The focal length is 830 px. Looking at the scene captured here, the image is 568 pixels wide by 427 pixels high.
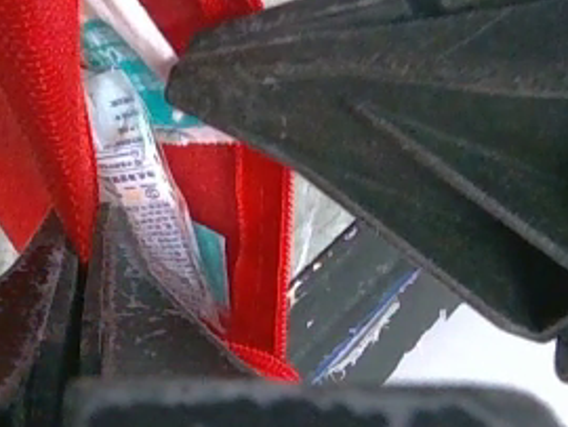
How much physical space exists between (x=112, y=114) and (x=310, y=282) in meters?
0.26

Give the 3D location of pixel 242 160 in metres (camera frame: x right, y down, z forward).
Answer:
(-0.009, -0.011, 0.173)

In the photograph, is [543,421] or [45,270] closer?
[543,421]

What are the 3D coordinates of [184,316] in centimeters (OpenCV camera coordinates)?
(-1.1, 1.1, 9.4)

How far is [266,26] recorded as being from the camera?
144 mm

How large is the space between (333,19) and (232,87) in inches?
0.81

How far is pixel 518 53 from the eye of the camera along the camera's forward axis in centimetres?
11.5

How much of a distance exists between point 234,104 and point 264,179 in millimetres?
31

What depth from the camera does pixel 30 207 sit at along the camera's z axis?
0.15 m

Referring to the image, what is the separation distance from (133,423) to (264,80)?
0.360 feet

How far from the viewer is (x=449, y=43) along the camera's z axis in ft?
0.40

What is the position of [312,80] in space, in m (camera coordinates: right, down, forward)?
(0.004, -0.021, 0.135)

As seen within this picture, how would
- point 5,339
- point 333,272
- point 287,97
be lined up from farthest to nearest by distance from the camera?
point 333,272
point 287,97
point 5,339

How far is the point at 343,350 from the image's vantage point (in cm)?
44.5

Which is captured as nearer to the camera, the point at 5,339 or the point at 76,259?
the point at 5,339

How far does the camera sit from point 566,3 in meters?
0.11

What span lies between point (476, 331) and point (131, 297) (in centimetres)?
51.2

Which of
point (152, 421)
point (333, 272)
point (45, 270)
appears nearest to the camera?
point (152, 421)

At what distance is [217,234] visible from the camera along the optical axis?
7.10 inches

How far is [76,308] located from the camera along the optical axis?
0.10 metres

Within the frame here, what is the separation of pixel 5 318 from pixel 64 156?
0.03 metres

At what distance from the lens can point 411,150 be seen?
0.447 ft

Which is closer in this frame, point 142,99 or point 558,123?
point 558,123
